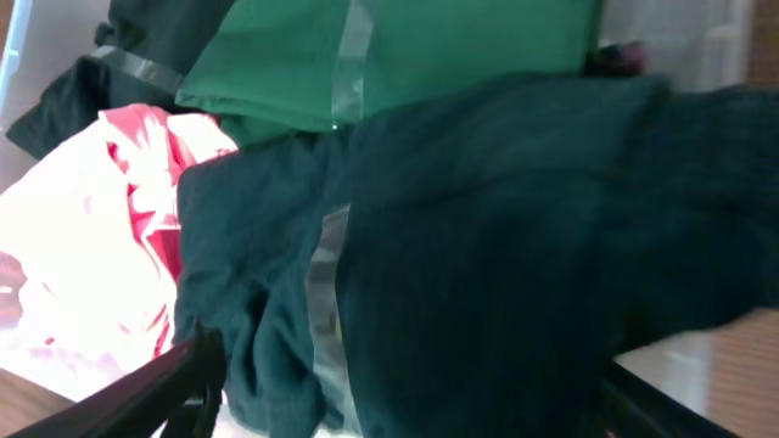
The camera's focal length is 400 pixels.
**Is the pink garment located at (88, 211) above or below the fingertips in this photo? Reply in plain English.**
The pink garment located at (88, 211) appears above the fingertips in the photo.

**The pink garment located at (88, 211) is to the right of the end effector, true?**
No

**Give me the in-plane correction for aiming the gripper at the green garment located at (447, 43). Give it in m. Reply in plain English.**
It needs 0.023 m to the right and 0.069 m up.

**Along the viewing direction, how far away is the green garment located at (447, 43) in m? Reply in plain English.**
It's roughly 0.151 m from the lens.

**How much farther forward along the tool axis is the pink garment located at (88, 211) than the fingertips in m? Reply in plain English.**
Approximately 0.105 m.

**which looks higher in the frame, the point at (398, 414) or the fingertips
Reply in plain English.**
In the frame, the fingertips appear higher than the point at (398, 414).

